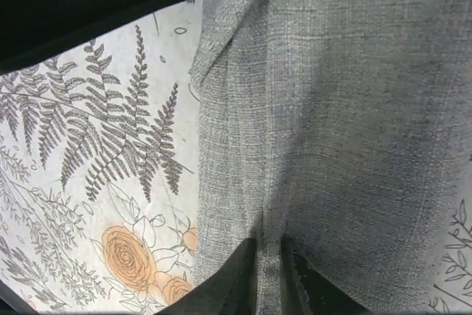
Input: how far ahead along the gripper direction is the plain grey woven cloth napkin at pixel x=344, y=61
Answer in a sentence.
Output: The plain grey woven cloth napkin is 28 millimetres ahead.
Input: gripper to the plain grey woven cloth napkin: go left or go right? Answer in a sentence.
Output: I'd say right.
